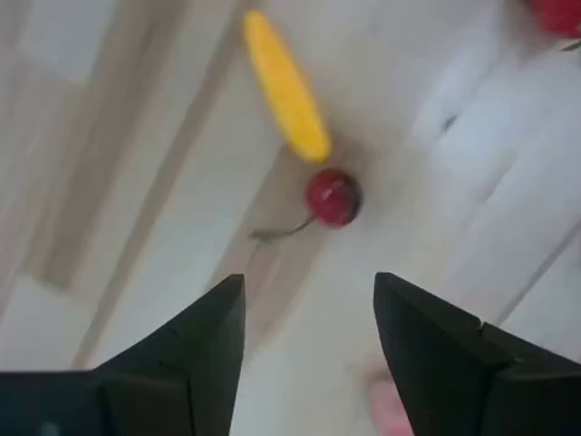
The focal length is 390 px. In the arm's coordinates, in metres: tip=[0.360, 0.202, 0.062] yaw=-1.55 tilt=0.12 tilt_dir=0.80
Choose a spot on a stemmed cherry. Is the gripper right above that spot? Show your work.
Stemmed cherry: pixel (333, 198)
Spot straight below the gripper: (311, 219)
Error right in the picture ≈ 0.009 m
Error up in the picture ≈ 0.013 m
Picture right, in the arm's axes = (cos(yaw), sin(yaw)) = (cos(-1.55), sin(-1.55)) = (0.021, -1.000)
Picture up, in the arm's axes = (-sin(yaw), cos(yaw)) = (1.000, 0.021)
Move = error right × picture right + error up × picture up = 0.009 × (0.021, -1.000) + 0.013 × (1.000, 0.021) = (0.013, -0.009) m
New position = tip + move = (0.360, 0.202) + (0.013, -0.009) = (0.373, 0.193) m
Distance to move = √(0.013² + (-0.009)²) = 0.016 m
Lined up (within 0.02 m)? 0.016 < 0.02, so yes
